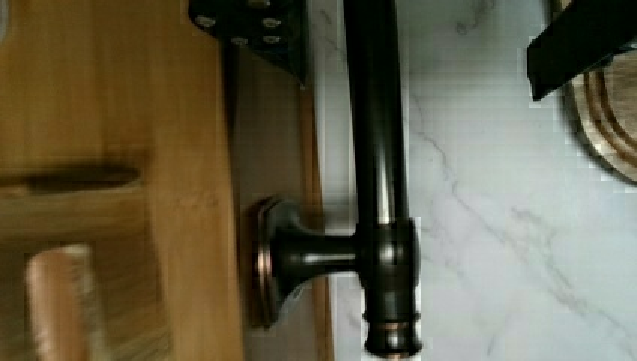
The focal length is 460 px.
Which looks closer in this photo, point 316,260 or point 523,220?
point 316,260

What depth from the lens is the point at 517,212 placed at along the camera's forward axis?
0.254m

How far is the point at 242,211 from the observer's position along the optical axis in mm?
169

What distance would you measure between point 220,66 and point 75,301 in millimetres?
83

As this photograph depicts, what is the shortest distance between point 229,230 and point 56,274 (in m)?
0.051

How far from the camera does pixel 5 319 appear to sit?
0.107 m

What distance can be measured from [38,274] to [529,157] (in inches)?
8.99

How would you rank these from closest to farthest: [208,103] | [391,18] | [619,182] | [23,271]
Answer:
[23,271] < [208,103] < [391,18] < [619,182]

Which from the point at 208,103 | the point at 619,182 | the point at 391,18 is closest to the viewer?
the point at 208,103

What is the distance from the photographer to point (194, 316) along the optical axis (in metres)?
0.159

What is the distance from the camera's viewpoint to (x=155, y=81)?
0.525 ft

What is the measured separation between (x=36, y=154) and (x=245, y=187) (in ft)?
0.257

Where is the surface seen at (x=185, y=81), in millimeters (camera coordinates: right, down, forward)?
(-47, -32, 157)

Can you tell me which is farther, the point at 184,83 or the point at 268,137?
the point at 268,137

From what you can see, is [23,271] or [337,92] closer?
[23,271]

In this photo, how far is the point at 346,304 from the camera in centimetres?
27.7

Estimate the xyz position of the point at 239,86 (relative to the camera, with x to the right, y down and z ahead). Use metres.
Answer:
(-0.032, -0.033, 0.172)

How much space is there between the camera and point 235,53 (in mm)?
169

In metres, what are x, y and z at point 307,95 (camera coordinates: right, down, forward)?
(-0.010, -0.045, 0.263)

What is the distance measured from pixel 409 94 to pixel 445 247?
8.9 centimetres

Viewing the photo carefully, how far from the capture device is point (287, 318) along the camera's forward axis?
0.206m

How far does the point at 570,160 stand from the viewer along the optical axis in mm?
246

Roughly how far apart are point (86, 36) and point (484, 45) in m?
0.194
